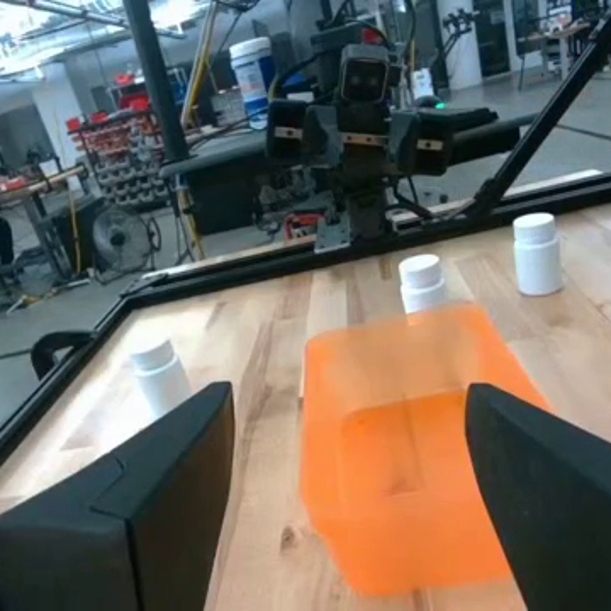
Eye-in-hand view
the basket at <408, 431> L/R: right
Gripper-view vertical move to the basket at <408, 431>: down
end effector to the basket at <408, 431> axial (cm): 25.0
